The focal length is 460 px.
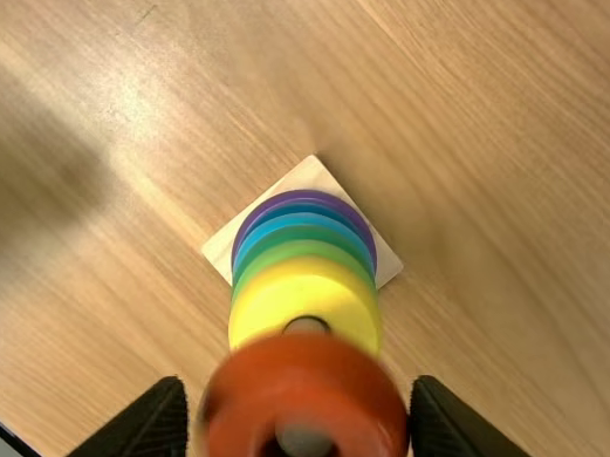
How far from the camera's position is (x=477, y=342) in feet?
0.948

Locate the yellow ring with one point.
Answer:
(303, 291)

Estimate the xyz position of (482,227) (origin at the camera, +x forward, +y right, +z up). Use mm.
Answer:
(277, 108, 0)

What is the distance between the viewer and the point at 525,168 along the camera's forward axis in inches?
10.73

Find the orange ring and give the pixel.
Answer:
(306, 373)

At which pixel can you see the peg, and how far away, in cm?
(303,441), 9.8 cm

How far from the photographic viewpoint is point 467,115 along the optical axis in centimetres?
26.7

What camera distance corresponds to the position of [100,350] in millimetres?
282

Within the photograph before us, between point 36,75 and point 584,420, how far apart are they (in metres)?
0.404

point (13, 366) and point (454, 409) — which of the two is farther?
point (13, 366)

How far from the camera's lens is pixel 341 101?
264 millimetres

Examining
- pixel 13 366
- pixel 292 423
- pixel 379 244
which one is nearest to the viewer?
pixel 292 423

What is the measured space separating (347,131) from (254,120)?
5.4cm

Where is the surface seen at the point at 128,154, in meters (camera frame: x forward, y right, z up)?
(0.264, -0.104, 0.044)

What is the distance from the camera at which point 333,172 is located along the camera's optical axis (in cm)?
27.0

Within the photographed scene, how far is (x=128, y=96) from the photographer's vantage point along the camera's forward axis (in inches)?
10.22

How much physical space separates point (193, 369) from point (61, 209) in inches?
5.02

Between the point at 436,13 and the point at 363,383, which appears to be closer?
the point at 363,383

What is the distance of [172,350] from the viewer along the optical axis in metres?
0.284
